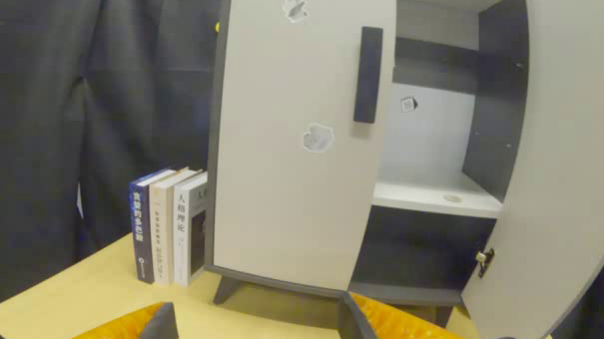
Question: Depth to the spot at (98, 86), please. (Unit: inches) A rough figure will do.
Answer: 39 in

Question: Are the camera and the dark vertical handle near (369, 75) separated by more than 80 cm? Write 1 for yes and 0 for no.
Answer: 0

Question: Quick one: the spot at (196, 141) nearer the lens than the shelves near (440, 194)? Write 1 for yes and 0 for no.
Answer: 0

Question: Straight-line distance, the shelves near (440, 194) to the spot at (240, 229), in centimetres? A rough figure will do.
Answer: 37 cm

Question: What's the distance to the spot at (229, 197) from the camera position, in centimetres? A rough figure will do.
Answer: 53 cm

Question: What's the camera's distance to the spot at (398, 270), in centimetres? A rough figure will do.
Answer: 61 cm

